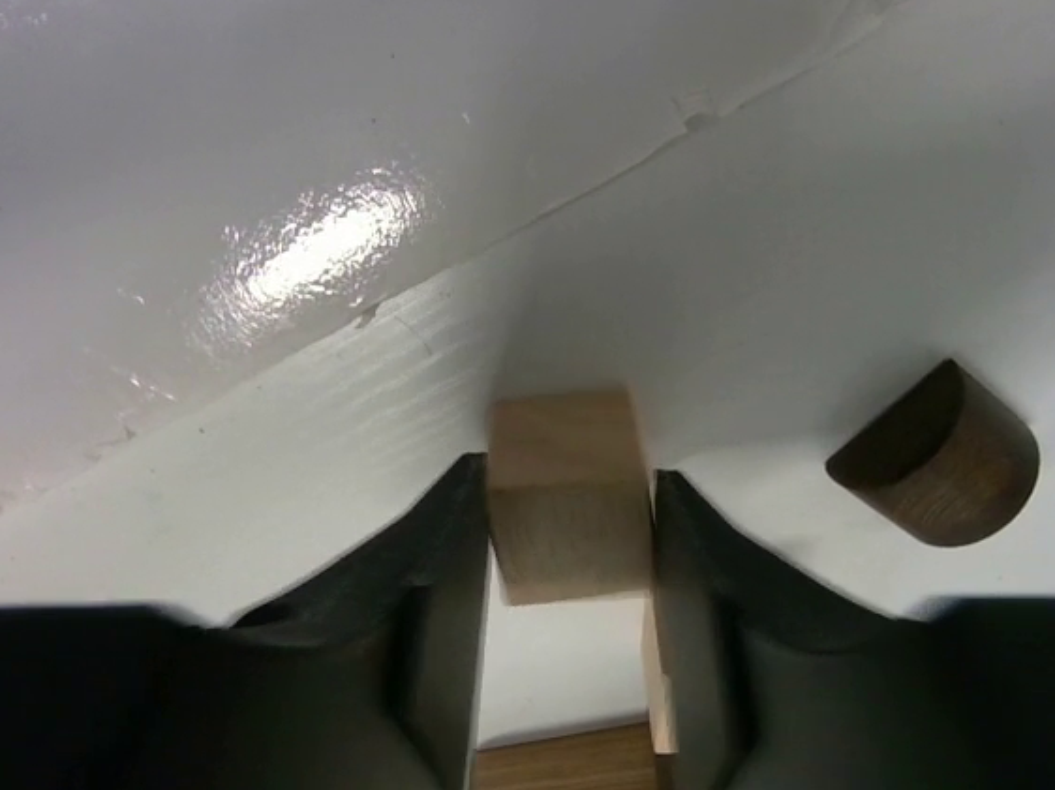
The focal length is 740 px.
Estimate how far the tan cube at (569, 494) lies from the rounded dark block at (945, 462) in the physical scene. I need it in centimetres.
7.4 cm.
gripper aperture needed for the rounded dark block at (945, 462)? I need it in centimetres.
3.3 cm.
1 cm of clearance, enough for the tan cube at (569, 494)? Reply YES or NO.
NO.
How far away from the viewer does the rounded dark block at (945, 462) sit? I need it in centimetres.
14.3 cm.
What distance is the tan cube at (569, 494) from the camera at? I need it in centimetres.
12.8 cm.
